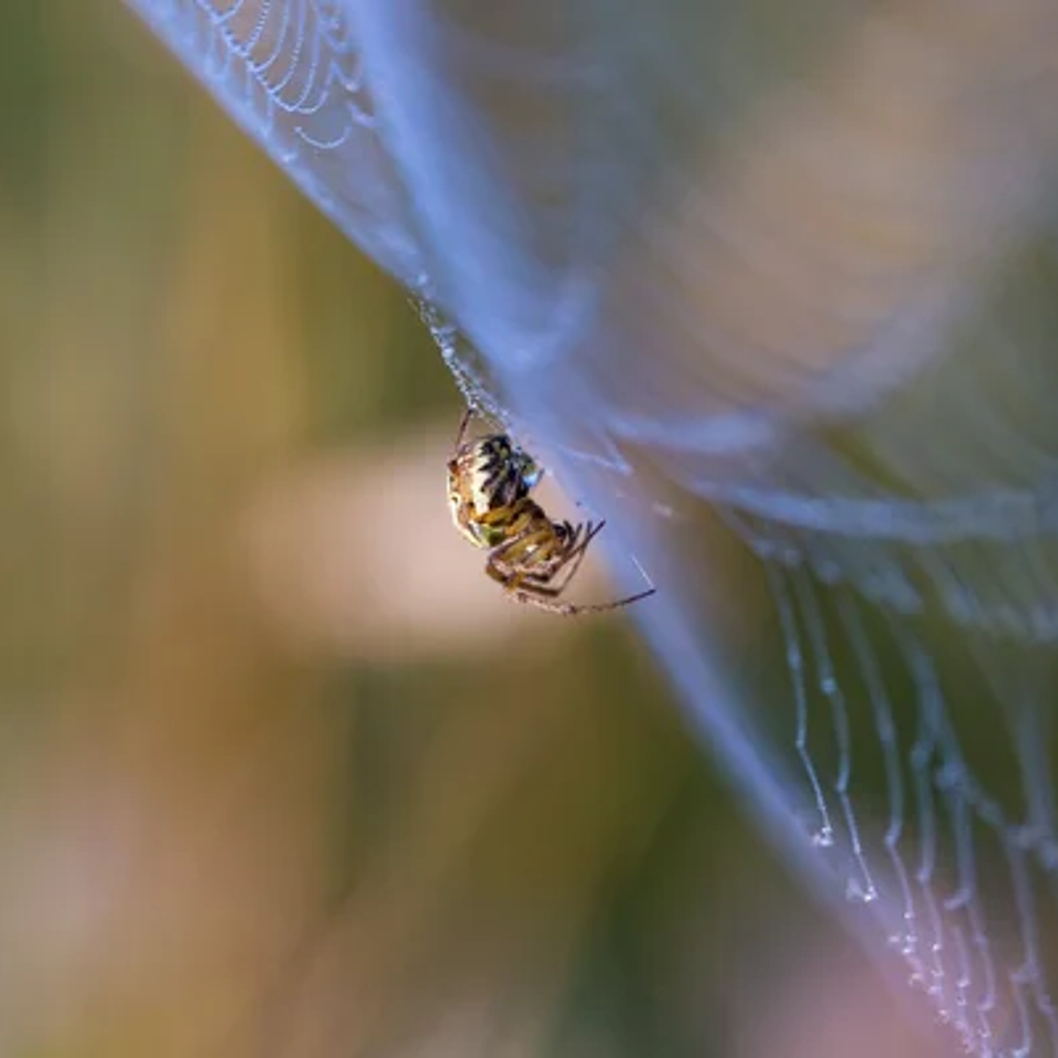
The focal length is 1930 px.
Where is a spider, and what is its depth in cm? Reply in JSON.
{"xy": [517, 525], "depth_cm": 8.9}
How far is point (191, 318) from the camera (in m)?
0.114
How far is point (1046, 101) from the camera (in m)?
0.089
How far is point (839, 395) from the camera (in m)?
0.100
